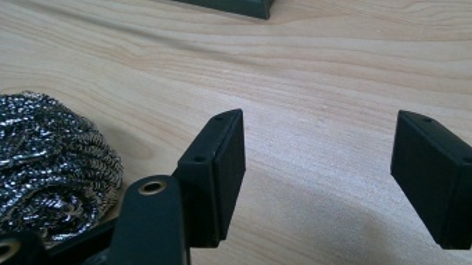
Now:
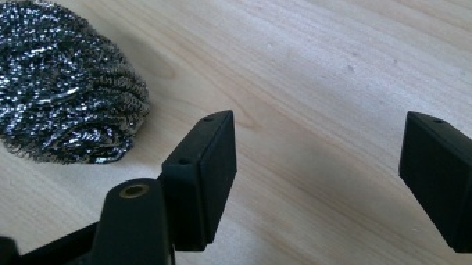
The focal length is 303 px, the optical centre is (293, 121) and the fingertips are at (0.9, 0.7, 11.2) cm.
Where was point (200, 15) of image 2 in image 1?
[178, 102]
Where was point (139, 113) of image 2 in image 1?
[108, 182]
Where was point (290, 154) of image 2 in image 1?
[272, 212]
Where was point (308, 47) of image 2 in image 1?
[279, 111]
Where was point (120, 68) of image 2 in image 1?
[92, 138]
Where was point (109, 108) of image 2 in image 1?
[76, 172]
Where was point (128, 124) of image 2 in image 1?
[94, 190]
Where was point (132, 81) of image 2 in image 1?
[104, 152]
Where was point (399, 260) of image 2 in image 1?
out of view
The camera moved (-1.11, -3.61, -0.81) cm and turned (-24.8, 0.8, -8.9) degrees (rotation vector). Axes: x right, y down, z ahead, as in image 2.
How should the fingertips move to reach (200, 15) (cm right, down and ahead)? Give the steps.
Same point in image 1: (178, 102)
Lens distortion: small
With the camera's turn undone = (178, 102) rotated by (24.8, -0.8, 8.9) degrees = (172, -65)
Parallax in y = -65 - 15 = -80 px
Pixels from centre = -65 - 121 = -186 px
Depth = (focal length · move down - pixels from centre · move ahead) / parallax = (303 · (-3.61) - (-186) · (-0.81)) / (-80) = (-1093.83 - 150.66) / (-80) = -1244.49 / (-80) = 15.6 cm
Right of the camera = (x - centre x) · depth / focal length = (200 - 293) · 15.6 / 303 = -4.8 cm
Down from the camera = (y - centre y) · depth / focal length = (15 - 121) · 15.6 / 303 = -5.5 cm
Offset = (right, down, depth) - fingertips = (-4.8, -5.5, 15.6) - (0.9, 0.7, 11.2) = (-5.7, -6.2, 4.4) cm
Between the fingers? no
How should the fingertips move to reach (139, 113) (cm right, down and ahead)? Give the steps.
Same point in image 1: (108, 182)
Lens distortion: small
With the camera's turn undone = (108, 182) rotated by (24.8, -0.8, 8.9) degrees = (100, 18)
Parallax in y = 18 - 113 = -95 px
Pixels from centre = 18 - 121 = -103 px
Depth = (focal length · move down - pixels from centre · move ahead) / parallax = (303 · (-3.61) - (-103) · (-0.81)) / (-95) = (-1093.83 - 83.43) / (-95) = -1177.26 / (-95) = 12.4 cm
Right of the camera = (x - centre x) · depth / focal length = (139 - 293) · 12.4 / 303 = -6.3 cm
Down from the camera = (y - centre y) · depth / focal length = (113 - 121) · 12.4 / 303 = -0.3 cm
Offset = (right, down, depth) - fingertips = (-6.3, -0.3, 12.4) - (0.9, 0.7, 11.2) = (-7.2, -1.0, 1.2) cm
Between the fingers? no
